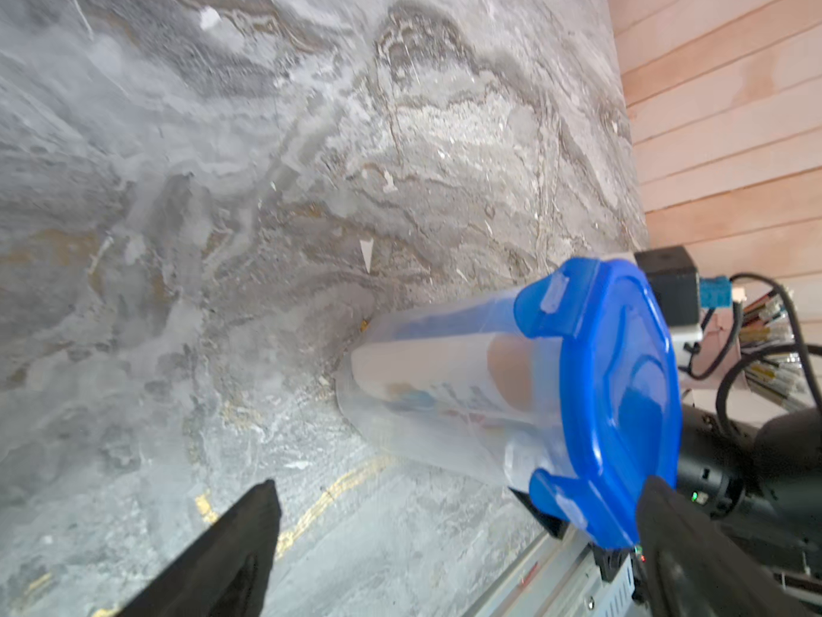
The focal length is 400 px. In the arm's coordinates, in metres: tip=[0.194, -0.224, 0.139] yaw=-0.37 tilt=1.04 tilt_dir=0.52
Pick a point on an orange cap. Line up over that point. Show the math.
Orange cap: pixel (504, 361)
Going straight down, the gripper lands at: (252, 445)
Gap right in the image ~ 0.039 m
Gap up in the image ~ 0.031 m
Image right, in the arm's axes = (cos(yaw), sin(yaw)) = (cos(-0.37), sin(-0.37)) = (0.932, -0.362)
Image up, in the arm's axes = (-sin(yaw), cos(yaw)) = (0.362, 0.932)
Move = gap right * image right + gap up * image up = 0.039 * (0.932, -0.362) + 0.031 * (0.362, 0.932) = (0.048, 0.015) m
New position = tip + move = (0.194, -0.224) + (0.048, 0.015) = (0.242, -0.209) m
Length of the move = sqrt(0.048**2 + 0.015**2) = 0.050 m
Lined up before the move (within 0.02 m)? 0.050 >= 0.02, so no
